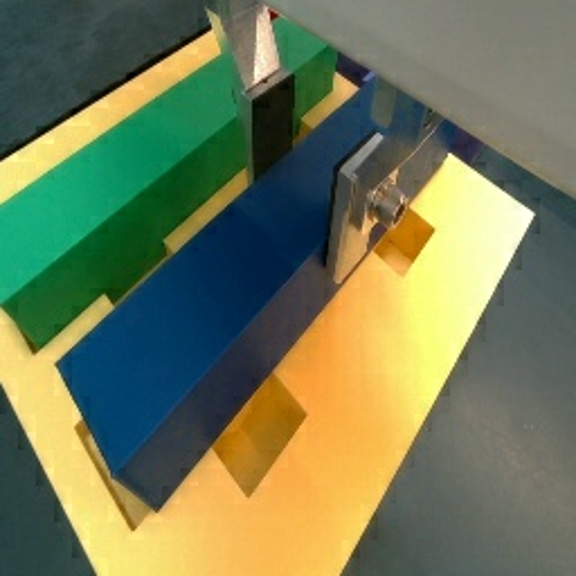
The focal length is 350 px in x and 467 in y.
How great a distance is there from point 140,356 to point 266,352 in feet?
0.147

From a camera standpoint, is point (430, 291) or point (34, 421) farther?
point (430, 291)

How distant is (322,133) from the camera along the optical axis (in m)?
0.157

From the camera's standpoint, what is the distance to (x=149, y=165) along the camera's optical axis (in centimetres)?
15.9

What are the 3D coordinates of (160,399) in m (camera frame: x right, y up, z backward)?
(-0.034, -0.023, -0.100)

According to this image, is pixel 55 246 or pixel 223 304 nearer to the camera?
pixel 223 304

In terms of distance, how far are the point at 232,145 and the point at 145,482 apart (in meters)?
0.127

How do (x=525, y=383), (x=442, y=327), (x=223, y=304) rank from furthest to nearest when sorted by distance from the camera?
1. (x=525, y=383)
2. (x=442, y=327)
3. (x=223, y=304)

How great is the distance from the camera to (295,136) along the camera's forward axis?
0.731ft

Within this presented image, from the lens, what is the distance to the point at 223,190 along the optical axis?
190mm

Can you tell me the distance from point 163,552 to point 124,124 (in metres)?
0.141

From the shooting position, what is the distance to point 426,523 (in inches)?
6.80

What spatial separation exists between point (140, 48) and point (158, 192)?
0.212 m

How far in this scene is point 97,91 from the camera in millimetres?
295

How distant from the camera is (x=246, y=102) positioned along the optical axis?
5.04 inches

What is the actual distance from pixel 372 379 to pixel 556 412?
0.132 metres

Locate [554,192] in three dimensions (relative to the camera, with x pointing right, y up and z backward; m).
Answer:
(0.215, 0.058, -0.274)

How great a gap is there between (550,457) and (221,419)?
0.180 m

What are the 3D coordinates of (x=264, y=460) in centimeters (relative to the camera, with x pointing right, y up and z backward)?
(-0.8, -5.7, -15.8)

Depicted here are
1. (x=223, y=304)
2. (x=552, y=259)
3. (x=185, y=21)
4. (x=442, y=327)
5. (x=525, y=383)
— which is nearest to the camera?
(x=223, y=304)

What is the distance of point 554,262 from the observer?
0.803 ft

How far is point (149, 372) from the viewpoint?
103 mm

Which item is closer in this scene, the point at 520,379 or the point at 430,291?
the point at 430,291
